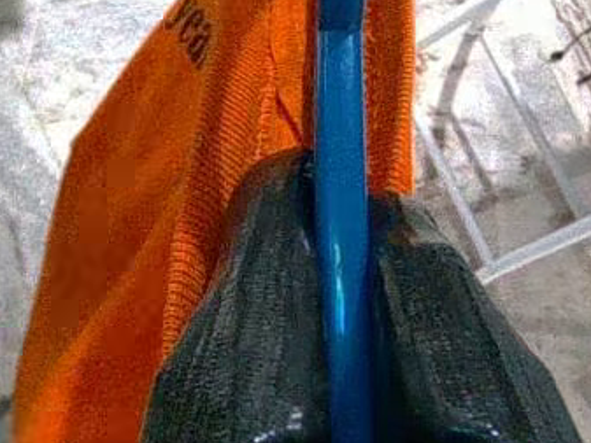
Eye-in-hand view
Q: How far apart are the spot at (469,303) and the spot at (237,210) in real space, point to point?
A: about 3.1 cm
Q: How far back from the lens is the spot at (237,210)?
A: about 8.6 cm
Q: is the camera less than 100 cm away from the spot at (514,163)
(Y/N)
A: N
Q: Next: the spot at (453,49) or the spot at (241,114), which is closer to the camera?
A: the spot at (241,114)
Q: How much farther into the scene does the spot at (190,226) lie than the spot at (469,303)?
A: about 3.1 cm
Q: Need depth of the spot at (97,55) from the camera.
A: about 99.2 cm
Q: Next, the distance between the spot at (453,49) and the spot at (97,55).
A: about 64.3 cm
